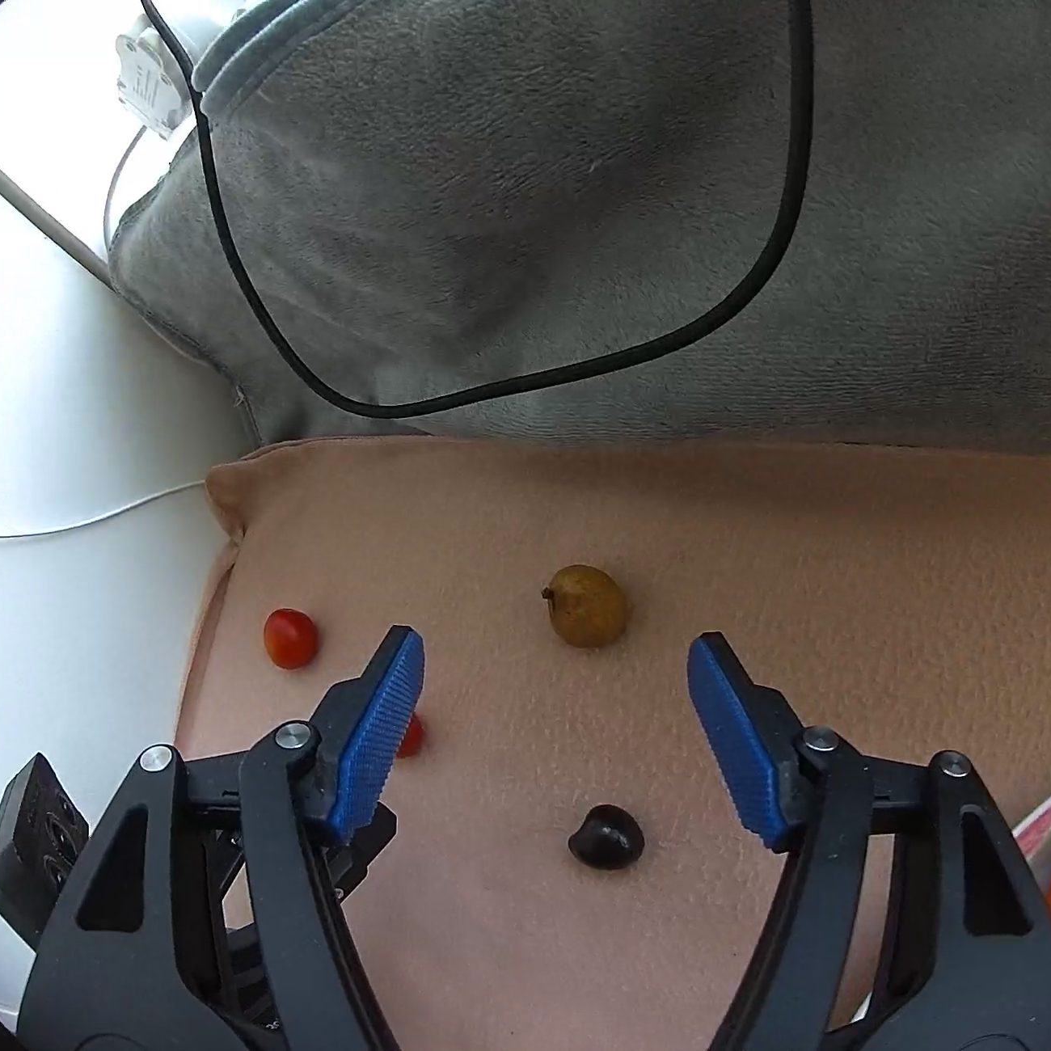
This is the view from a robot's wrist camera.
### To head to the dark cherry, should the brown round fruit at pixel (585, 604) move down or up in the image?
down

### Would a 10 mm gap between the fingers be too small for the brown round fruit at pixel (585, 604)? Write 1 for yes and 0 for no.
1

